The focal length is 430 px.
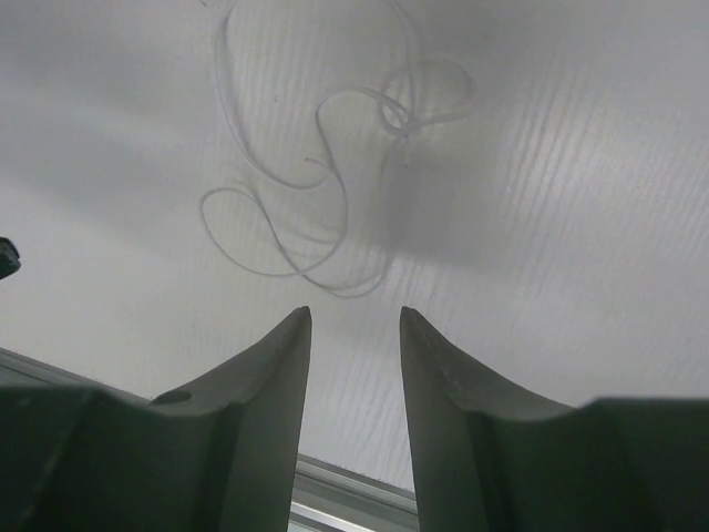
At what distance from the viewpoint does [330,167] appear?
0.193m

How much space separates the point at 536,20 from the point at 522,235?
0.082 metres

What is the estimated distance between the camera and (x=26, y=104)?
21.8 centimetres

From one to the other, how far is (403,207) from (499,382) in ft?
0.390

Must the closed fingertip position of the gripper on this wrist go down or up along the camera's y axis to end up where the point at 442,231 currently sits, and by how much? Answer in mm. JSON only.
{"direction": "up", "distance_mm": 36}

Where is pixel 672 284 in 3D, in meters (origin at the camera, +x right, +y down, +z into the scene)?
(0.132, 0.005, 0.178)

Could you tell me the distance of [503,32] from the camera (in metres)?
0.162

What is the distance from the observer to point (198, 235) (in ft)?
0.725

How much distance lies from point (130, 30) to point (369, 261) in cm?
15.1

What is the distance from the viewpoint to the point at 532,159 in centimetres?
17.4

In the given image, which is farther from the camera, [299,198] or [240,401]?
[299,198]

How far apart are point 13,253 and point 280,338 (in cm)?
8.6

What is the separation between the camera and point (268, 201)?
206 mm

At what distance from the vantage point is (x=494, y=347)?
0.674ft

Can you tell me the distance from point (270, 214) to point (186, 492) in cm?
16.6

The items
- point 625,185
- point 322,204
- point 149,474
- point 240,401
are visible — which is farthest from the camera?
point 322,204

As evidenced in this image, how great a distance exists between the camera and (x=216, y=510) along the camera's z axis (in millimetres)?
62

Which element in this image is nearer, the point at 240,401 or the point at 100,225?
the point at 240,401

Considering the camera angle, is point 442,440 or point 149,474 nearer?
point 149,474

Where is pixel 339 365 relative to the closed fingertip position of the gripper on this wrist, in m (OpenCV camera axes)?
(-0.007, 0.032, 0.079)

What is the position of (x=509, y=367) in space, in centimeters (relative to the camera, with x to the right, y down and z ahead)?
(7.4, 4.6, 20.7)

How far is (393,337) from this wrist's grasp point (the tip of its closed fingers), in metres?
0.071

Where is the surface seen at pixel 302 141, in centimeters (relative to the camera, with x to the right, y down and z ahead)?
(-2.4, -5.8, 19.3)

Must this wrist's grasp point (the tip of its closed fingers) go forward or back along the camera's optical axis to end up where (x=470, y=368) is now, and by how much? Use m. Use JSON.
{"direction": "back", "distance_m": 0.057}

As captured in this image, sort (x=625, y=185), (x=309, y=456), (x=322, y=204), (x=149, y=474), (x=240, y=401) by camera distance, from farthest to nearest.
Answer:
1. (x=309, y=456)
2. (x=322, y=204)
3. (x=625, y=185)
4. (x=240, y=401)
5. (x=149, y=474)

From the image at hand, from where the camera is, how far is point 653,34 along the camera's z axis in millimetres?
152

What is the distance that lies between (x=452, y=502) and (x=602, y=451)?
0.148 ft
